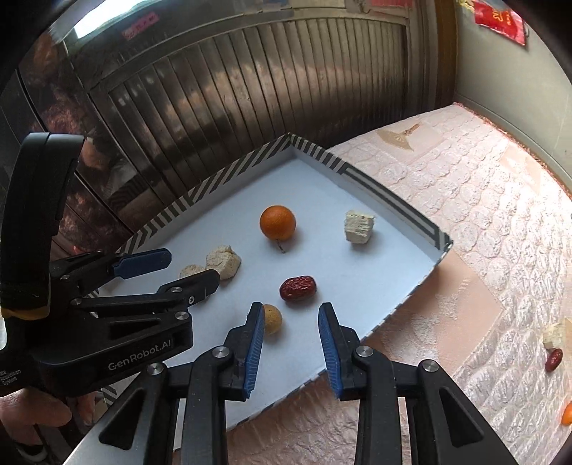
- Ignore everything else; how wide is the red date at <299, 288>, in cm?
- 1.8 cm
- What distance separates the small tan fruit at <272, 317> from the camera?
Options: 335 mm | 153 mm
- 153 mm
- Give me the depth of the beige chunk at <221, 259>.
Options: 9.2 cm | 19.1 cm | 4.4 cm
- 19.1 cm
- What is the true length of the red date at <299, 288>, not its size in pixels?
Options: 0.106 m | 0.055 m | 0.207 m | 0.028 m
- 0.028 m
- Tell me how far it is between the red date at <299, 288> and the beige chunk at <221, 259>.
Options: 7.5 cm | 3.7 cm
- 7.5 cm
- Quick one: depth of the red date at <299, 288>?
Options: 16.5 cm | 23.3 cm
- 16.5 cm
